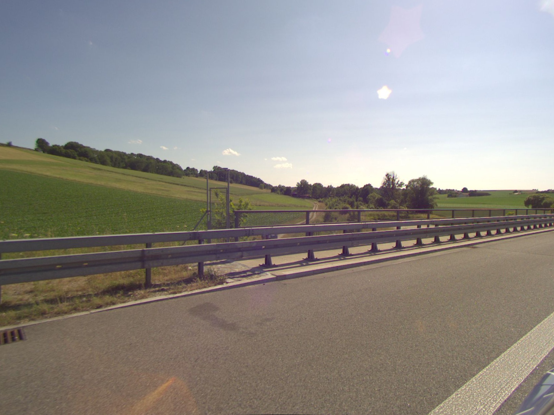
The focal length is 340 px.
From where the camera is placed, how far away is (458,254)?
10426 millimetres

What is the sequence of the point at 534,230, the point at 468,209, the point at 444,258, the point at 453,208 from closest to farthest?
the point at 444,258 < the point at 453,208 < the point at 468,209 < the point at 534,230

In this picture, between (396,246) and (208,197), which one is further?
(396,246)

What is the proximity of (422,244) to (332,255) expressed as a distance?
429 centimetres

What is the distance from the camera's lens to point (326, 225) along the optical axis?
863 cm

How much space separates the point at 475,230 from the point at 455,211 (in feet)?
6.65

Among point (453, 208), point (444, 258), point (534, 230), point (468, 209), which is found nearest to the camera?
point (444, 258)

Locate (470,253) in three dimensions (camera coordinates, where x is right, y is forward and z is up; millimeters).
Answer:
(5898, 10425, -1361)

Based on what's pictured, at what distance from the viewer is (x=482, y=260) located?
30.3 ft

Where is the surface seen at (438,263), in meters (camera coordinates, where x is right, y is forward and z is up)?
(4.10, 8.68, -1.36)

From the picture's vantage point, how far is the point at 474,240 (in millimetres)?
13470

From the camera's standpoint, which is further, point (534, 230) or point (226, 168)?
point (534, 230)

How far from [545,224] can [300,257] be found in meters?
24.2

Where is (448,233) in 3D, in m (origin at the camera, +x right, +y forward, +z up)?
(6.21, 12.37, -0.92)

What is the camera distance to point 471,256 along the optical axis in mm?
9872

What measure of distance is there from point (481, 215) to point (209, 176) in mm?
15173

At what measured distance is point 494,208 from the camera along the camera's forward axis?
18.8m

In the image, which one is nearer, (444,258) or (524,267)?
(524,267)

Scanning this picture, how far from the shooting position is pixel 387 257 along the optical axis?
29.8ft

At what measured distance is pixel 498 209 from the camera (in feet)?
63.7

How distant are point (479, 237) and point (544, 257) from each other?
16.6ft

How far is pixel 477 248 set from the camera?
38.5 feet

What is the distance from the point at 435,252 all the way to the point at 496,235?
716cm
